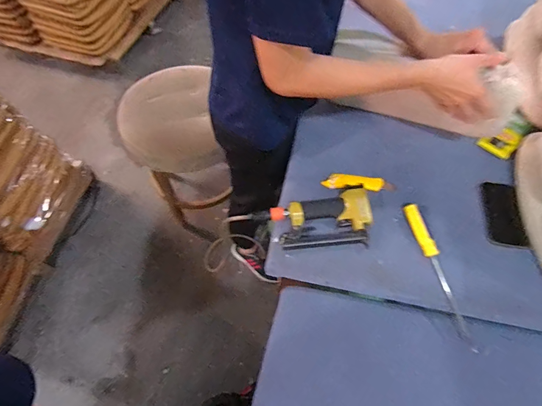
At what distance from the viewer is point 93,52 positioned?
226.7cm

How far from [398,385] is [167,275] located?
3.834 feet

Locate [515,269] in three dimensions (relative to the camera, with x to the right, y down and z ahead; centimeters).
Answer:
(50.3, 13.7, 67.3)

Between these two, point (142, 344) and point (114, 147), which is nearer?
point (142, 344)

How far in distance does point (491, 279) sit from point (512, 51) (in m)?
0.71

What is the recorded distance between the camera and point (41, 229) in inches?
58.05

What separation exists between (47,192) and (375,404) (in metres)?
1.54

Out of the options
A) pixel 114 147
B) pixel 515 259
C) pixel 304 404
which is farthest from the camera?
pixel 114 147

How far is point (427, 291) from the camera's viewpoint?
655 millimetres

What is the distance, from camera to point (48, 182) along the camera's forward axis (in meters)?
1.49

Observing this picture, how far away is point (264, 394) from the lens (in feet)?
1.96

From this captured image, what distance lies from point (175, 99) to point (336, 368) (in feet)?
3.42

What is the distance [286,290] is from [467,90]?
1.670 ft

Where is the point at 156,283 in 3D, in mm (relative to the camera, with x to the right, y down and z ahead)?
(-530, 373, 1521)

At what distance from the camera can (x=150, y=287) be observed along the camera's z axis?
1.52 meters

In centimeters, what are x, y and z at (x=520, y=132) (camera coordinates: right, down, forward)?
(61.0, -17.4, 80.1)

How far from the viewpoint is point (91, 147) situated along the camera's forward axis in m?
1.96

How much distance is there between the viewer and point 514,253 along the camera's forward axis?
2.272ft

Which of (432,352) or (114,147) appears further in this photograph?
(114,147)

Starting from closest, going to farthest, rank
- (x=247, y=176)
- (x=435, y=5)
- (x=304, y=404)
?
(x=304, y=404) < (x=247, y=176) < (x=435, y=5)

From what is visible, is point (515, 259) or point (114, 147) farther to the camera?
point (114, 147)

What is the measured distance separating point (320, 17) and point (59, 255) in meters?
1.56

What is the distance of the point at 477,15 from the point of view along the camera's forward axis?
1109 mm
